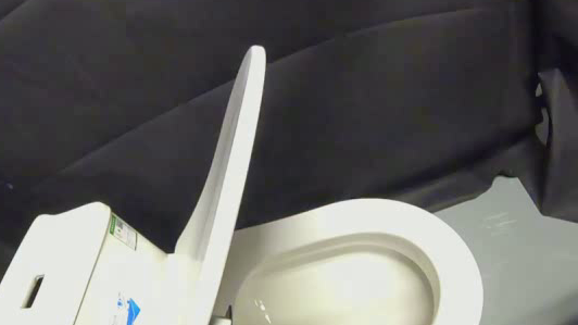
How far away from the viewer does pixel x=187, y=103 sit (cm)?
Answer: 67.3 cm.
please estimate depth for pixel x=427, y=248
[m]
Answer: 0.449 m.
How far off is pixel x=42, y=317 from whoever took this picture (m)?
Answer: 0.323 m.
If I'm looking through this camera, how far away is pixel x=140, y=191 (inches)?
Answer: 30.4 in.
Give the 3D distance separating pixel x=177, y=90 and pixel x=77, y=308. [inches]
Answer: 18.9 in.
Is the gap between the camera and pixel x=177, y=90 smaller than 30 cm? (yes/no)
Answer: No.
